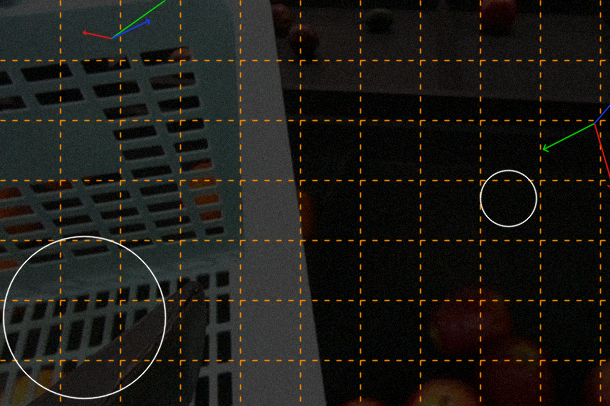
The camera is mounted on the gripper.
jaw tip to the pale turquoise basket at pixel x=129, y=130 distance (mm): 272
